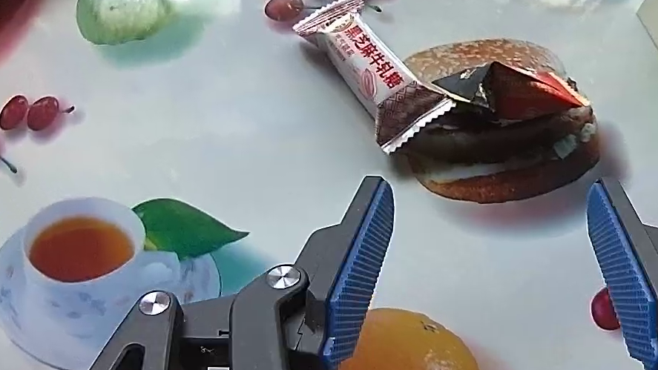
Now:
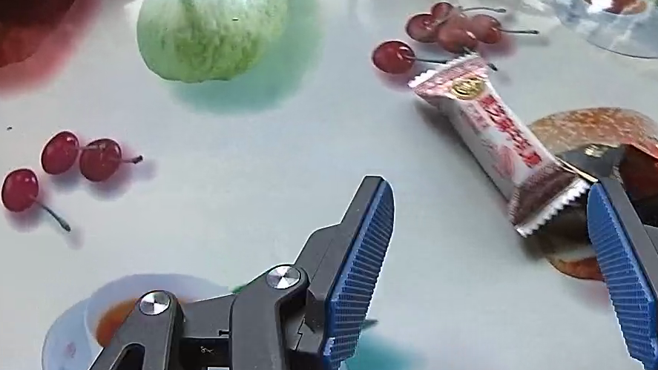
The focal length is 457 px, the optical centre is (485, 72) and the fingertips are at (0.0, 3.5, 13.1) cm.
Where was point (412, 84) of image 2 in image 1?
[295, 26]
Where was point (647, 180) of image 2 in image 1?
[522, 100]
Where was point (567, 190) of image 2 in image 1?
[433, 110]
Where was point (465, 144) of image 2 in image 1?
[340, 75]
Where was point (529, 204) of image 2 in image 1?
[392, 123]
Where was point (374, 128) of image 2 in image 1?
[262, 67]
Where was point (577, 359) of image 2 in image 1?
[443, 277]
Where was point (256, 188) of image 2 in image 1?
[160, 123]
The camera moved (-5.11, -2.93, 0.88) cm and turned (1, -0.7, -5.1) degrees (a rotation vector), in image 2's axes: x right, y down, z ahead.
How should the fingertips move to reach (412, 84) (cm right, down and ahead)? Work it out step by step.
Same point in image 1: (295, 26)
Lens distortion: too large to triangulate
Depth by eye ~ 18.6 cm
Right of the camera = (x - centre x) * depth / focal length = (412 - 485) * 18.6 / 457 = -3.0 cm
Down from the camera = (y - centre y) * depth / focal length = (84 - 72) * 18.6 / 457 = 0.5 cm
From the fingertips = (right, down, depth) - fingertips = (-3.0, 0.5, 18.6) - (0.0, 3.5, 13.1) = (-3.0, -3.0, 5.5) cm
Between the fingers? no
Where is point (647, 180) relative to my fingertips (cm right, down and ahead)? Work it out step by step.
Same point in image 1: (522, 100)
Lens distortion: too large to triangulate
Depth by eye ~ 18.1 cm
Right of the camera ~ 6.8 cm
Down from the camera ~ 4.6 cm
From the fingertips = (right, down, depth) - fingertips = (6.8, 4.6, 18.1) - (0.0, 3.5, 13.1) = (6.8, 1.1, 5.0) cm
Between the fingers? no
